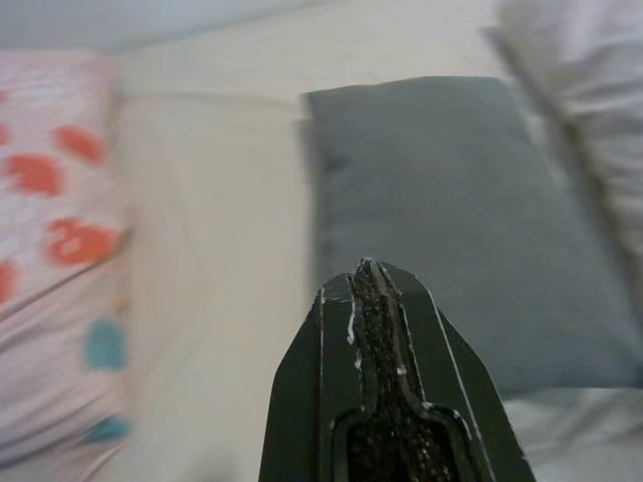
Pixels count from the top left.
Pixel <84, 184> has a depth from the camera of 19.2 in.
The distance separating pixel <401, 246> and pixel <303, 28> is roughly 25.4 in.
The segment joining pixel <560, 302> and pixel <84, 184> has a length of 20.3 in.
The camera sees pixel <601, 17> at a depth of 20.2 in.
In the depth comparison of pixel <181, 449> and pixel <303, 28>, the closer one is pixel <181, 449>.
